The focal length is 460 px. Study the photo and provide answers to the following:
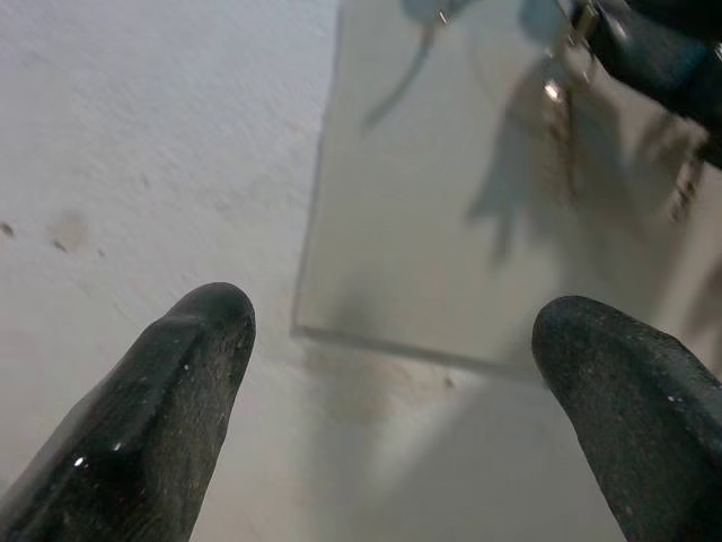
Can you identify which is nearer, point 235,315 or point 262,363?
point 235,315

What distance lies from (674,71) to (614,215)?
0.233 ft

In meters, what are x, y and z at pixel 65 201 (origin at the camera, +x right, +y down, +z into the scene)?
(-0.173, -0.041, 0.262)

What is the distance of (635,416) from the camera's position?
0.232 ft

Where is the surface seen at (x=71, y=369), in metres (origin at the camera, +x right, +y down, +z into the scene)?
(-0.184, 0.062, 0.284)

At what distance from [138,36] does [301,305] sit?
168 mm

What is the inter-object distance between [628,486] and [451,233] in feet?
0.57

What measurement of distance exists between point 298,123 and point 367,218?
2.42 inches

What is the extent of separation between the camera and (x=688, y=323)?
0.23m

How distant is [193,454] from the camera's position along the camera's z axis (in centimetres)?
7.2

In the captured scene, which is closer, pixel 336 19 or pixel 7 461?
pixel 336 19

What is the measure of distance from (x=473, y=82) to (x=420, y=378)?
0.523 ft

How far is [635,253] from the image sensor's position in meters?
0.23

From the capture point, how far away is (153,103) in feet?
0.80

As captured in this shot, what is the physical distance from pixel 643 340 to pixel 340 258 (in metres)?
0.18

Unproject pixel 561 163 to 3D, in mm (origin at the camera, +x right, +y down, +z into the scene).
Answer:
(98, -54, 224)

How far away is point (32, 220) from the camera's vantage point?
267mm

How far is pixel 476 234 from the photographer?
0.775 feet

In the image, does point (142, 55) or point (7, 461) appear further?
point (7, 461)

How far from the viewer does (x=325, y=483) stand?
27.9cm

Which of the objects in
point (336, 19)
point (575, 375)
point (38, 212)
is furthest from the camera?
point (38, 212)

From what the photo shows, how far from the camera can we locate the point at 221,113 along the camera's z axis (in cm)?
24.2

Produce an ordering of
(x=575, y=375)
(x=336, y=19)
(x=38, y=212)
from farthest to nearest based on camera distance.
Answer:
(x=38, y=212)
(x=336, y=19)
(x=575, y=375)
